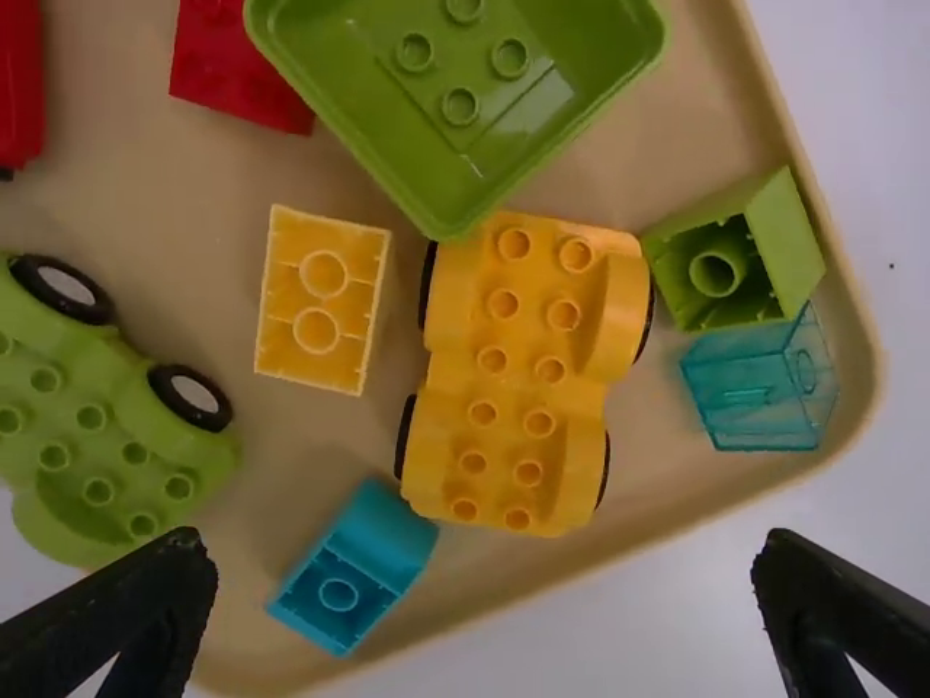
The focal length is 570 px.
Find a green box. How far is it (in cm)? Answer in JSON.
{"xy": [449, 147], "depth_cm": 14.6}
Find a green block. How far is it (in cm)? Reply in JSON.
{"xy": [736, 262], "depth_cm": 14.6}
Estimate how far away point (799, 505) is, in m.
0.196
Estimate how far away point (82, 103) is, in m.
0.166
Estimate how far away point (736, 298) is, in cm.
16.0
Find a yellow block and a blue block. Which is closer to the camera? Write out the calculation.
Yellow block: at (318, 298), depth ≈ 15.9 cm
Blue block: at (349, 569), depth ≈ 18.5 cm
Depths: 15.9 < 18.5
Closer to the camera: yellow block
